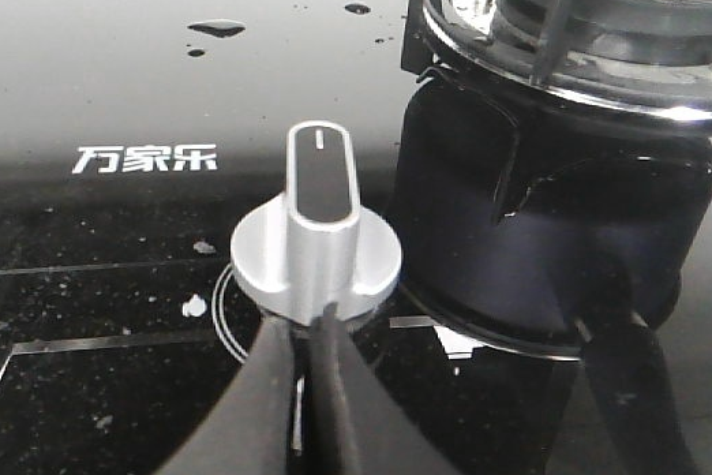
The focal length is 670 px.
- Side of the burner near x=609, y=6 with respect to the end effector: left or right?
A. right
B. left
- A. right
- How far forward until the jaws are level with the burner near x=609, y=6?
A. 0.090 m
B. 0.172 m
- B. 0.172 m
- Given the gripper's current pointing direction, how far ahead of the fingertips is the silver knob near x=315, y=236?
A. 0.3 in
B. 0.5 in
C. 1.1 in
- C. 1.1 in
